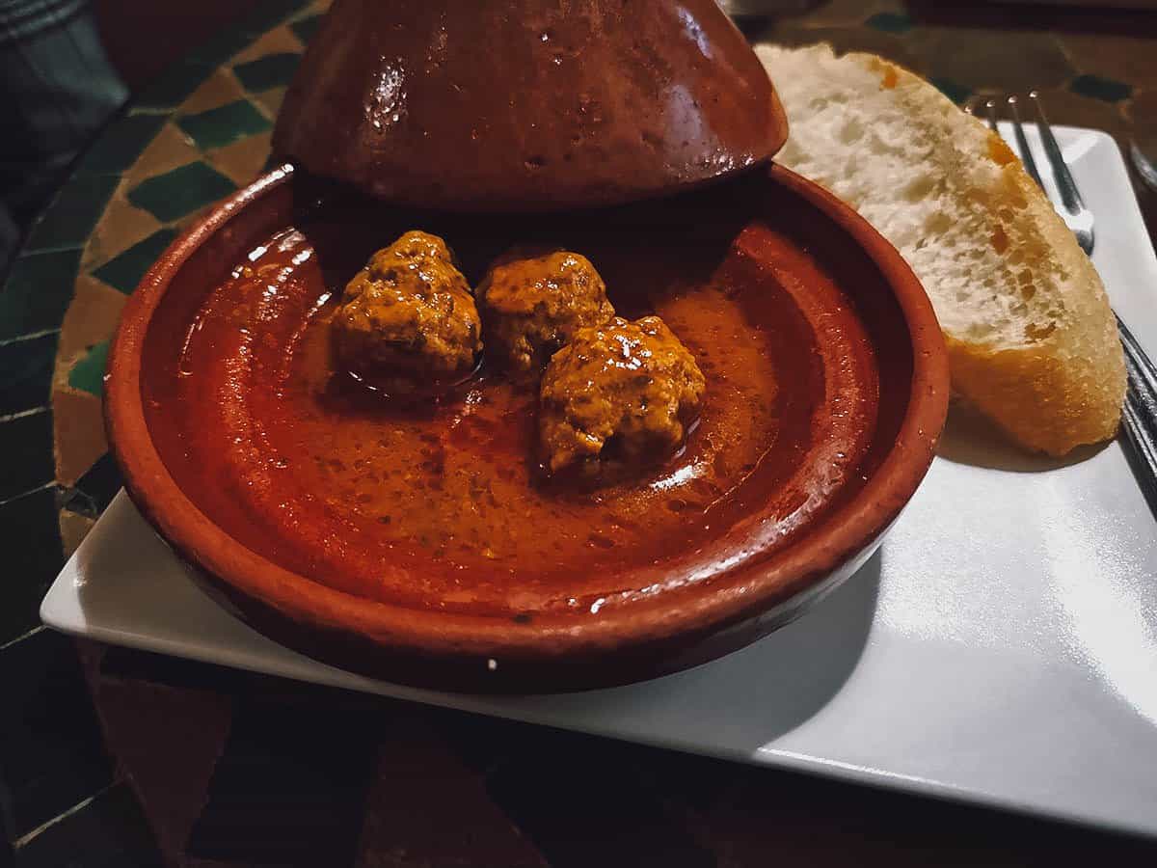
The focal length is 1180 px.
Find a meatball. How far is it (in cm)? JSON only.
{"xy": [618, 393], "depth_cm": 27.1}
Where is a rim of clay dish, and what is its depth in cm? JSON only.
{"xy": [498, 629], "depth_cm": 23.0}
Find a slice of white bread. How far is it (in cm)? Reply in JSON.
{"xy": [964, 239], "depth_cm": 36.0}
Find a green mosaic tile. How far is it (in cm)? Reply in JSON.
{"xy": [180, 191], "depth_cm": 42.4}
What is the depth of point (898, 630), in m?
0.28
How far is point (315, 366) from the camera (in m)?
0.31
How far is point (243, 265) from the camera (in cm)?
32.7
